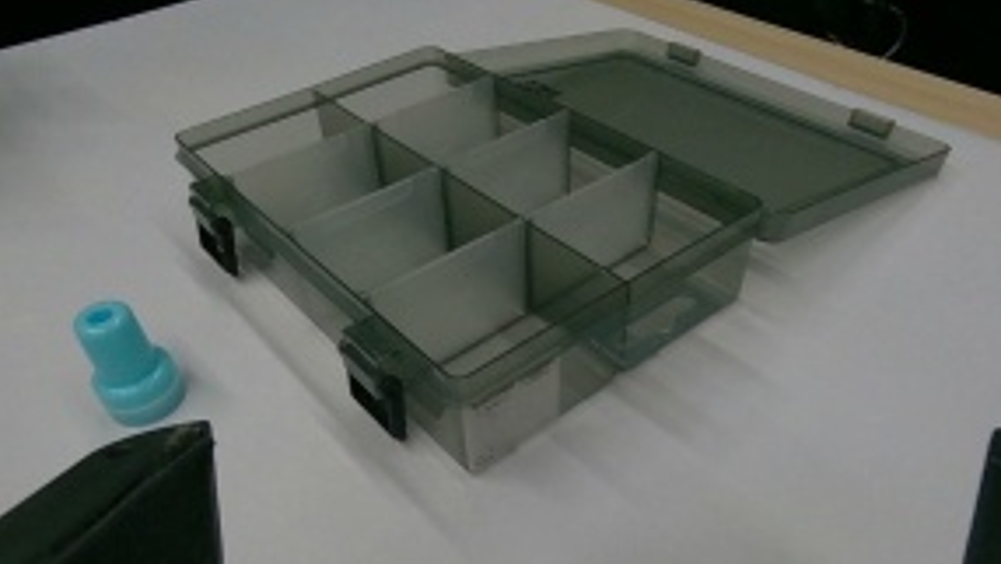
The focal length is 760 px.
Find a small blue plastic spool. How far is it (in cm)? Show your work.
Pixel: (134, 373)
Endpoints: (92, 381), (152, 345)
Span in the image = √((152 - 92)² + (381 - 345)²) = 70 px
Physical span ≈ 2.2 cm
Distance = focal length · physical span / span in the image = 760 · 2.2 / 70 = 23.9 cm
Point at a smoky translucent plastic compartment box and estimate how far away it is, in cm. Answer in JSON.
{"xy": [502, 208], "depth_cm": 26.2}
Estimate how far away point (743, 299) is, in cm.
28.3
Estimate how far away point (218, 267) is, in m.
0.31
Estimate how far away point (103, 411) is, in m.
0.26
